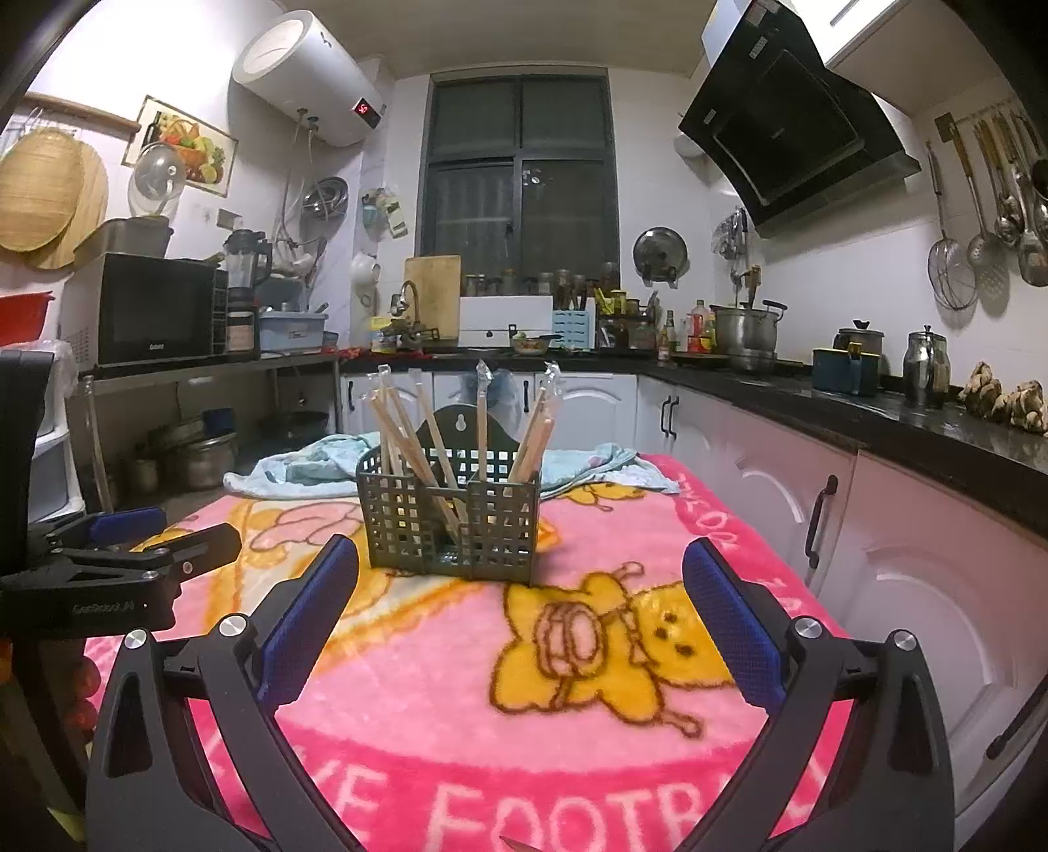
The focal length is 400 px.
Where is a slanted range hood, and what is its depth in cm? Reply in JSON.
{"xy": [798, 140], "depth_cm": 73.5}
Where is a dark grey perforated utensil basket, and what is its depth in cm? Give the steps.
Pixel: (409, 537)
Endpoints: (440, 573), (455, 405)
Span in pixels = sqrt((455 - 440)**2 + (573 - 405)**2) = 169 px
Physical span ~ 17.3 cm
Depth = focal length * physical span / span in pixels = 400 * 17.3 / 169 = 40.9 cm
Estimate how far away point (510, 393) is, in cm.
158.0
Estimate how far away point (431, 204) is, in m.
2.119
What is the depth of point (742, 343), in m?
1.107
